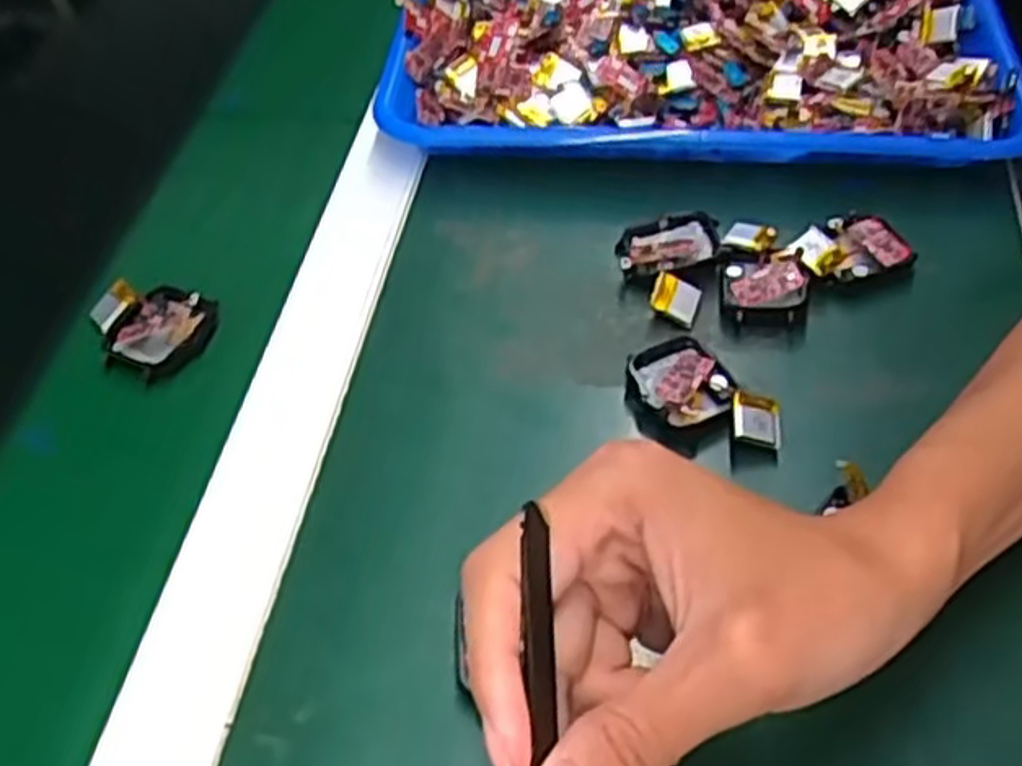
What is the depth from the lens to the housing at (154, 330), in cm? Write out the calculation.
Edge pixels: (91, 320), (219, 320)
True size across the line of sight ≈ 5.8 cm
Size in the image = 219 - 91 = 128 px
Focal length ≈ 1040 px
Depth = focal length * true size / size in the image = 1040 * 5.8 / 128 = 47.1 cm
